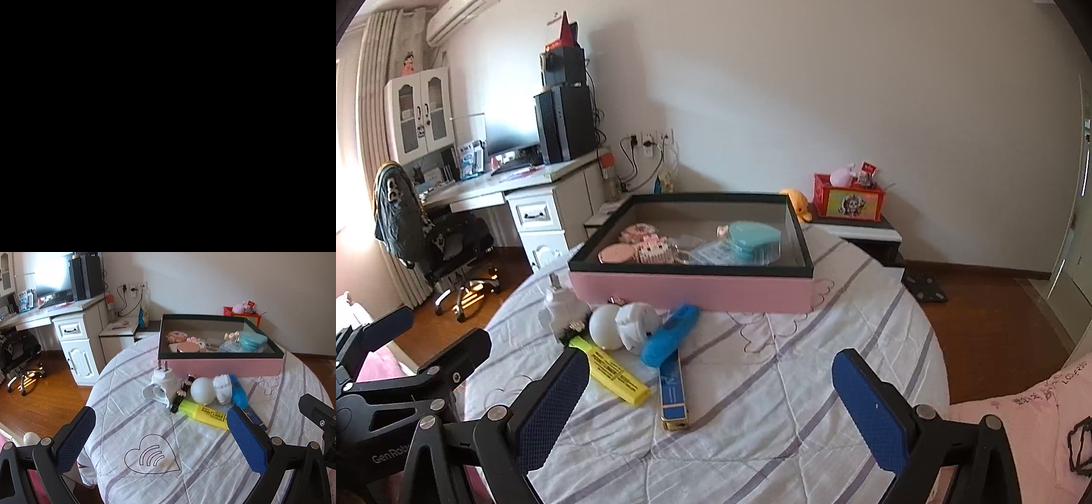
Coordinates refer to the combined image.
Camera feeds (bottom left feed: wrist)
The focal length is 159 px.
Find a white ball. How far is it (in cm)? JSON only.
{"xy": [201, 390], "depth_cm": 23.6}
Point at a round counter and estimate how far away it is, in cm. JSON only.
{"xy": [153, 496], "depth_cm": 13.1}
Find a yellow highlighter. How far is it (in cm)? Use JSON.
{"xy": [205, 414], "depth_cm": 21.7}
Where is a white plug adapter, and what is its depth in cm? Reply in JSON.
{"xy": [164, 385], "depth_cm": 24.0}
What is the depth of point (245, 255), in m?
1.08
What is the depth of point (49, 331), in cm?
169.0
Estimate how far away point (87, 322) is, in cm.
102.0
